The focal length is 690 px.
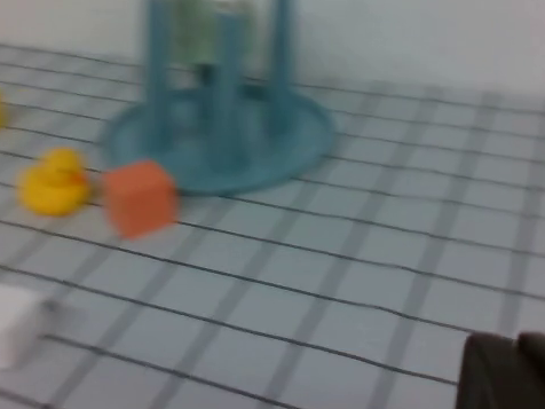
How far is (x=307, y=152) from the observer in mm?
502

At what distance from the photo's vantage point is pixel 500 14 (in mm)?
558

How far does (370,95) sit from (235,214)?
0.203 meters

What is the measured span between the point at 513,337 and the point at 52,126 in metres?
0.395

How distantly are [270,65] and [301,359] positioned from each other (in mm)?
239

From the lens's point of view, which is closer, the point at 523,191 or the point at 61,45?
the point at 523,191

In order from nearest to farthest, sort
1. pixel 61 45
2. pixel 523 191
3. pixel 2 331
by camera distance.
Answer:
pixel 2 331 < pixel 523 191 < pixel 61 45

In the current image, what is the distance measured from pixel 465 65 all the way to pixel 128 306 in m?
0.361

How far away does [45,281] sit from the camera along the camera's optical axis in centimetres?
39.5

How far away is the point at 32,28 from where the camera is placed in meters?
0.745

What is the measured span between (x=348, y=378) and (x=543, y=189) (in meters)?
0.213

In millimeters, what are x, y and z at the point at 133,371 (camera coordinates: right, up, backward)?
(-68, -82, -338)

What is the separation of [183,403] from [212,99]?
0.717ft

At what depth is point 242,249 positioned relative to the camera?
0.418m

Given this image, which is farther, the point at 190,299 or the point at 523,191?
the point at 523,191

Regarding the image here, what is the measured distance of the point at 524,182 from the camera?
0.473m

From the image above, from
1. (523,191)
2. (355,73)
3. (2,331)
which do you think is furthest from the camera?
(355,73)

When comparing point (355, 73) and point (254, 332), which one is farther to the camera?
point (355, 73)

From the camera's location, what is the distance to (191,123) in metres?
0.548

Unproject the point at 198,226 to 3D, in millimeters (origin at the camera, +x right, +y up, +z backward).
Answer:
(-47, -14, -438)

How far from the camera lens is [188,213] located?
450 millimetres

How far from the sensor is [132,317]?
369 millimetres

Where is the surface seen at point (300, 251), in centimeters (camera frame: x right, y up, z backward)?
(1.7, -2.8, -41.5)
